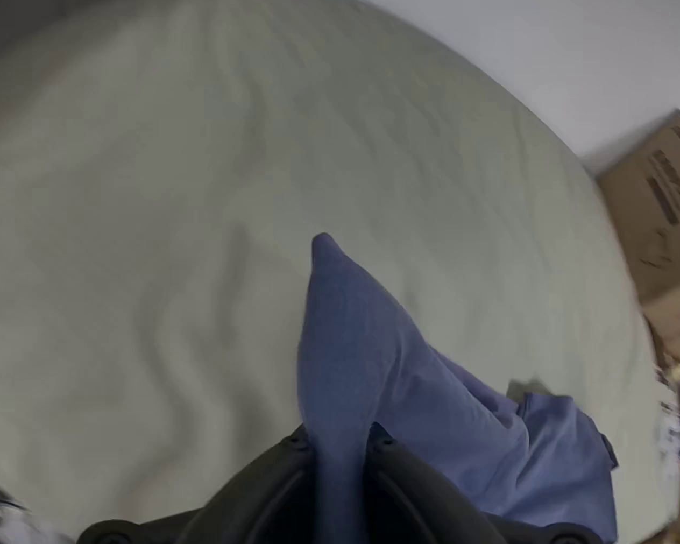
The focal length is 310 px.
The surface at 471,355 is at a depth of 268 mm.
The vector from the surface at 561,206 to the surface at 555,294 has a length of 259 mm.
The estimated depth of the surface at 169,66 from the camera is 238 mm.
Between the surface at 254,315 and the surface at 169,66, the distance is 271 mm.
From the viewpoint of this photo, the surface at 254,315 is 201 mm away.
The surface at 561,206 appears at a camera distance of 519 mm.
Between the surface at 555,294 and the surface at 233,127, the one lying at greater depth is the surface at 555,294.
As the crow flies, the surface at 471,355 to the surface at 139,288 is 284 mm.
